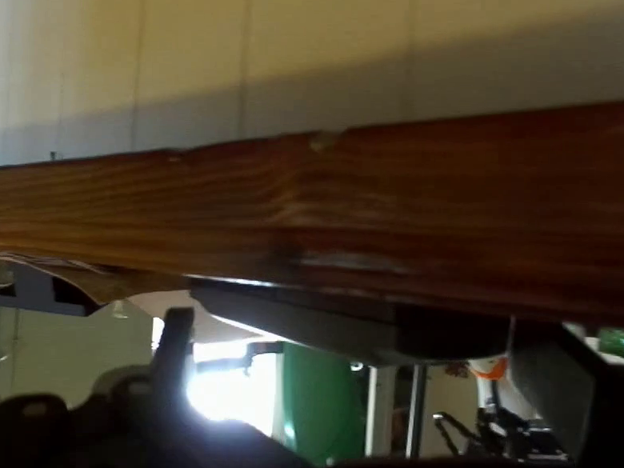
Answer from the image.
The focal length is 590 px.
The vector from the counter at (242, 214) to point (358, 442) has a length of 71.9 cm.
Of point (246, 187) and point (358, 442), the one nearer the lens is point (246, 187).
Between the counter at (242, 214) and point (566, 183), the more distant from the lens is the counter at (242, 214).
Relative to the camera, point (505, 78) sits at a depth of 18.4 cm.
